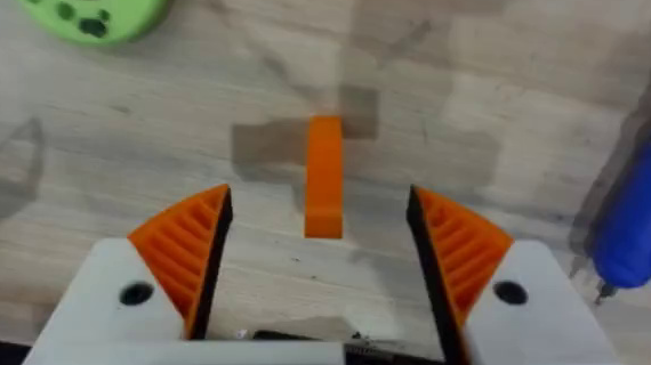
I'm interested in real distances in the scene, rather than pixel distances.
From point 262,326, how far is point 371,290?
0.328 feet

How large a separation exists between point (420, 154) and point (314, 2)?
0.401ft

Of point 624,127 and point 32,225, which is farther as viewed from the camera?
point 32,225

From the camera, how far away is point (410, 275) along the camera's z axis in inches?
13.25

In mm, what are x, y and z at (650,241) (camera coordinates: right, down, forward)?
(215, 39, 283)

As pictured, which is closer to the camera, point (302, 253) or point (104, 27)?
point (104, 27)

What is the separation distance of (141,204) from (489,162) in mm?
253

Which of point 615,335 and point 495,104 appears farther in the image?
point 615,335

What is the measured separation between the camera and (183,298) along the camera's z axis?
12.1cm

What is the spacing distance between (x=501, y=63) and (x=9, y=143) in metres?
0.34

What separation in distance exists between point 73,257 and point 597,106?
39.6cm

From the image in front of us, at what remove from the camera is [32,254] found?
1.054 feet

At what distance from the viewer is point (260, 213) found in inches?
12.20

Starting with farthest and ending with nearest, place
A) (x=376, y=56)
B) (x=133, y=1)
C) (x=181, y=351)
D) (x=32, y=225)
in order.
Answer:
(x=32, y=225)
(x=376, y=56)
(x=133, y=1)
(x=181, y=351)

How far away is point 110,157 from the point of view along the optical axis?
289 mm

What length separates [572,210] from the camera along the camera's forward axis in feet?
1.03

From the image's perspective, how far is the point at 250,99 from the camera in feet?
0.90

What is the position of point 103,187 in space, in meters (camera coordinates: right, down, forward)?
(-0.161, 0.004, 0.299)

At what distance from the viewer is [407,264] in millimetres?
332

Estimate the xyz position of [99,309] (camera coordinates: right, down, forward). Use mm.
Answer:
(-61, 34, 110)

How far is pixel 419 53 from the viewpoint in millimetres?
266

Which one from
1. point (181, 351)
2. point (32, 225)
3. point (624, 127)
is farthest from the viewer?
point (32, 225)

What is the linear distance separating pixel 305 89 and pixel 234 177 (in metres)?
0.08
